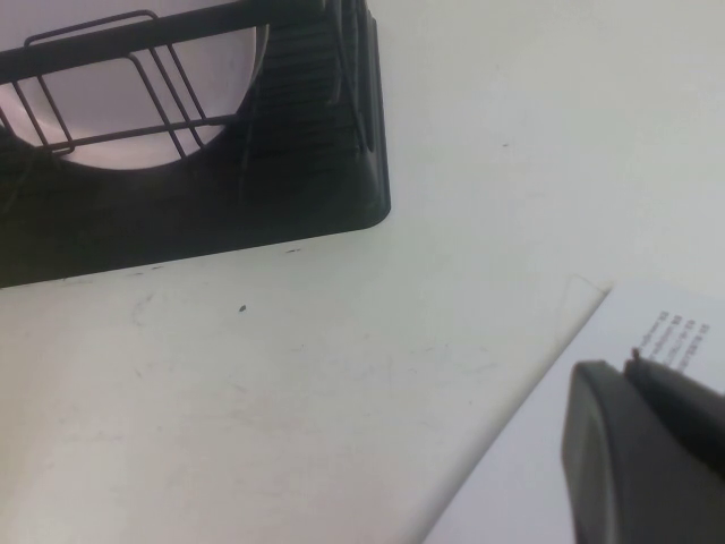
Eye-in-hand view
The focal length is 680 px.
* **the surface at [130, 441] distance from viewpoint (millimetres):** 304
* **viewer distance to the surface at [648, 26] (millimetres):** 465
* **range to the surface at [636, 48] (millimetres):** 452
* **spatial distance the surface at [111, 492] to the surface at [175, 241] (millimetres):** 153
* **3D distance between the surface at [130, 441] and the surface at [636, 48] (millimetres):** 390
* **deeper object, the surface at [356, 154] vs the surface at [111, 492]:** surface at [356, 154]
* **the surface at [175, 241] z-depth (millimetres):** 392
